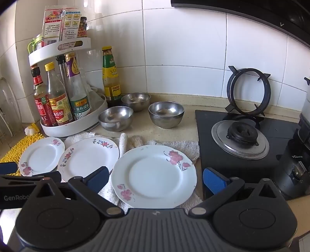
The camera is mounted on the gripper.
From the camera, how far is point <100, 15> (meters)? Looks like 0.426 meters.
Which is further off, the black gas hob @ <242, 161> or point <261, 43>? It would be point <261, 43>.
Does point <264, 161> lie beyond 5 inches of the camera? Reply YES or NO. YES
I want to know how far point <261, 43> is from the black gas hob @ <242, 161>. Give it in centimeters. roughly 50.1 centimeters
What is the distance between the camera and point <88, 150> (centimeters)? 37.2 centimeters or so.
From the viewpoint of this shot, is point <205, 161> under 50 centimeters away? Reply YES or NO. YES
